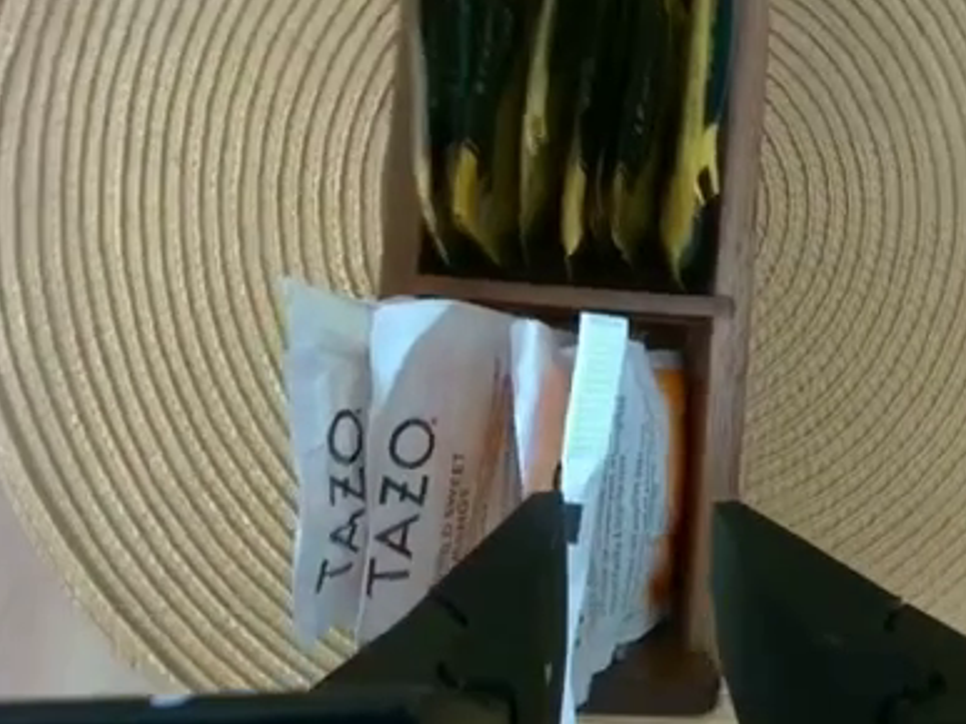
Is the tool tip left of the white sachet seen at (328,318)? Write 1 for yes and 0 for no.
0
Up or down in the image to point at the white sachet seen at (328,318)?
Nudge it up.
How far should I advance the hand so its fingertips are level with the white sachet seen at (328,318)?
4.4 cm or so.
